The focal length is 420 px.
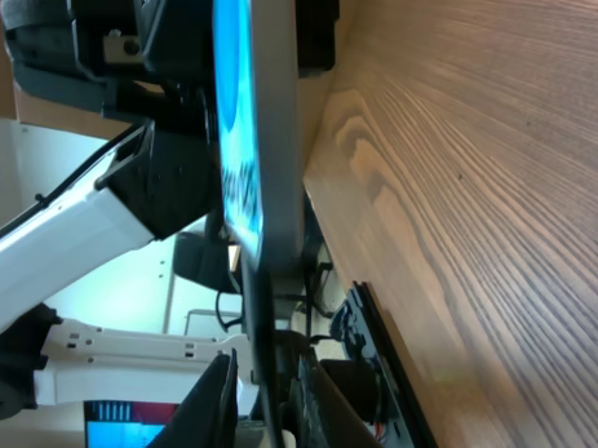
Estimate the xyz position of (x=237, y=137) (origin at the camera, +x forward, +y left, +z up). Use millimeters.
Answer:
(83, 13, 17)

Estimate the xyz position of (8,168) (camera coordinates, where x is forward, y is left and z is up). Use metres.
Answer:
(3.049, 2.253, 0.431)

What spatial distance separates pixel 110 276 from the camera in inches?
133.39

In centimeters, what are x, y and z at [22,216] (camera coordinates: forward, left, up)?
(28.4, 19.8, 0.6)

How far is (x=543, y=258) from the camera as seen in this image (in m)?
0.31

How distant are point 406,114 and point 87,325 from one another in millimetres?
429

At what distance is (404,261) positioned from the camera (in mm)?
489

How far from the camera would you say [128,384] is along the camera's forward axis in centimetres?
36.4

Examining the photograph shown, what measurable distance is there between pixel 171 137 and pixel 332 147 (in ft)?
1.81

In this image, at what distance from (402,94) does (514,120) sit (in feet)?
0.67

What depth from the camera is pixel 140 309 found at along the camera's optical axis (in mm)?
3546

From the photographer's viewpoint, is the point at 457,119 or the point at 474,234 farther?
the point at 457,119

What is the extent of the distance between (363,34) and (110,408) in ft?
5.02

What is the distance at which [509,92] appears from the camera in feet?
1.20

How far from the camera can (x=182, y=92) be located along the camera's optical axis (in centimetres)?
21.5

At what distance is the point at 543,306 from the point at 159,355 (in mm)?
316

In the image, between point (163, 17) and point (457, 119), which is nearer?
point (163, 17)

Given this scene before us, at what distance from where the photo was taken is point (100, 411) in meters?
1.51

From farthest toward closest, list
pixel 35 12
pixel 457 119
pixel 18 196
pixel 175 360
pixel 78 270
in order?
1. pixel 18 196
2. pixel 457 119
3. pixel 175 360
4. pixel 78 270
5. pixel 35 12

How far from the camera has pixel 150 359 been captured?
37.2cm

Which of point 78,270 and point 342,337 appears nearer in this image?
point 78,270

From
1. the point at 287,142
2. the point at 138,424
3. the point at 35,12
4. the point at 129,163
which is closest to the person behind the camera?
the point at 287,142

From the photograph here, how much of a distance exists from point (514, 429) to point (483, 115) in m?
0.26
